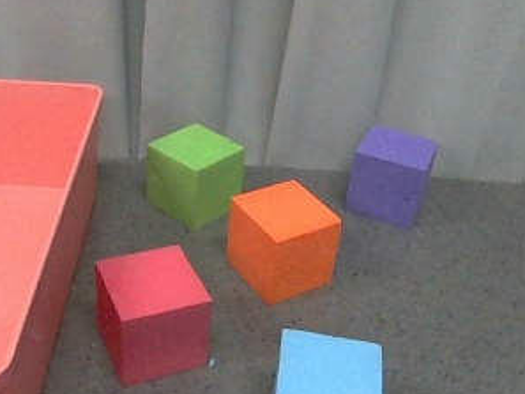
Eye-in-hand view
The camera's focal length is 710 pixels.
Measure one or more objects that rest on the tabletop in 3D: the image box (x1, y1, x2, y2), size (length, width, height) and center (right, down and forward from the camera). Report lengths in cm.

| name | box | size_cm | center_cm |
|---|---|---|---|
| pink cube | [95, 246, 212, 385] | [6.3, 5.7, 6.2] | [-7.4, 8.2, 45.8] |

